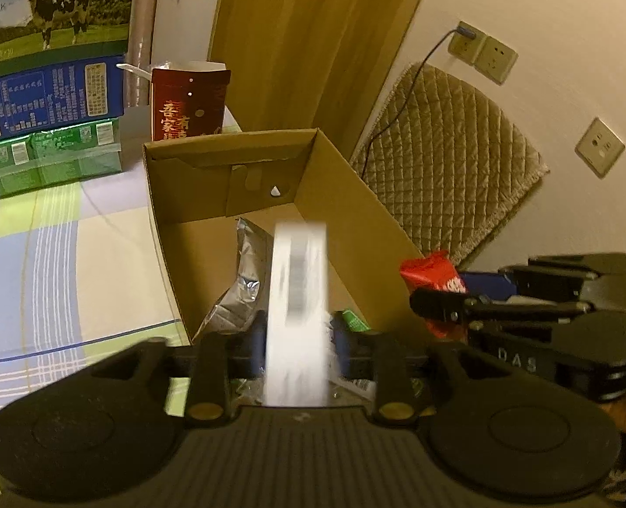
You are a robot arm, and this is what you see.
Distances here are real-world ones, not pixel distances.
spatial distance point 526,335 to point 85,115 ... 48.3 cm
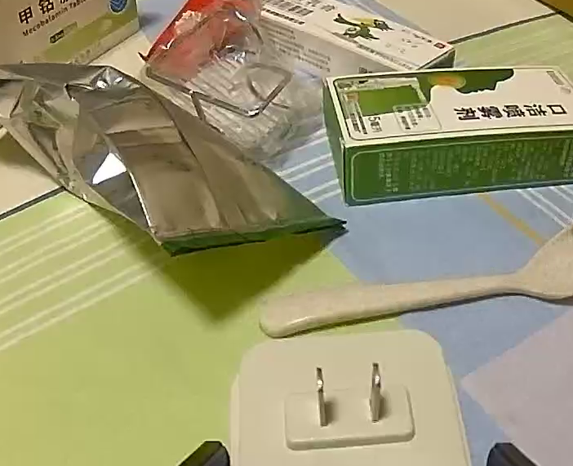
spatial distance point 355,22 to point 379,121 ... 9.6 cm
